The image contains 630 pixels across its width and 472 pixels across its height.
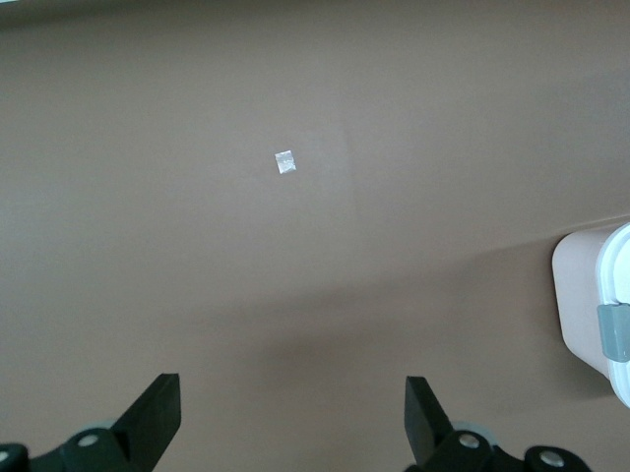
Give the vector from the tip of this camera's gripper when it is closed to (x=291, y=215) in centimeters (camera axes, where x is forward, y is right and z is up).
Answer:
(39.0, -2.8, 9.8)

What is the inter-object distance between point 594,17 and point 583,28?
20 millimetres

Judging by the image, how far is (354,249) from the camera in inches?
21.98

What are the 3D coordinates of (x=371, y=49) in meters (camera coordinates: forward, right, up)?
(0.538, 0.076, 0.270)

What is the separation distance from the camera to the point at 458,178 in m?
0.552

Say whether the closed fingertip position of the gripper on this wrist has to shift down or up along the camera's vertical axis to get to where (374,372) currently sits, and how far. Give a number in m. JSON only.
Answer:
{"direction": "down", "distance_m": 0.136}

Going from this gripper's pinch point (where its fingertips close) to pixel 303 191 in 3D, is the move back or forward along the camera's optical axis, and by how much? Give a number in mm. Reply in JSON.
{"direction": "forward", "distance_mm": 387}

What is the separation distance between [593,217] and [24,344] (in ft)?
2.840

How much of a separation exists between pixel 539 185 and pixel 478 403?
1.117 feet

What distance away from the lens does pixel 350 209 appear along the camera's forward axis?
554 mm

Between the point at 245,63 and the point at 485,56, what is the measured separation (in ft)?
1.123

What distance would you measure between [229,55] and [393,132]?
0.256 meters

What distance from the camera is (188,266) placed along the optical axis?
55.8cm

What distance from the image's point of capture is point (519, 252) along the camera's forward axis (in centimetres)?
56.1

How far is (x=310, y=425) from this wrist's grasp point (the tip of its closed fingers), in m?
0.467

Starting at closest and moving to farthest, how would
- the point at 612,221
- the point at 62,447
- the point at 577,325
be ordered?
the point at 62,447 → the point at 577,325 → the point at 612,221

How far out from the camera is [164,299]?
1.840 feet

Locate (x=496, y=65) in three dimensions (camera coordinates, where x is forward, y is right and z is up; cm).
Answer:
(54.1, 25.5, 25.1)

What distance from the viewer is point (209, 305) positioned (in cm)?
56.2

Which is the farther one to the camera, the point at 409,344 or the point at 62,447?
the point at 409,344

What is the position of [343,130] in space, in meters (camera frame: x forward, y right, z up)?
(0.545, 0.036, 0.157)

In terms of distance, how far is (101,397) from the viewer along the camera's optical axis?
1.872 feet

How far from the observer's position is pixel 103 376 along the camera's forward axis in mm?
568

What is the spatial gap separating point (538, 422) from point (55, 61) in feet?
2.919

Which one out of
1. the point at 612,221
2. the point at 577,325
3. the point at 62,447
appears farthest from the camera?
the point at 612,221

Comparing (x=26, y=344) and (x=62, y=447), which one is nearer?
(x=62, y=447)
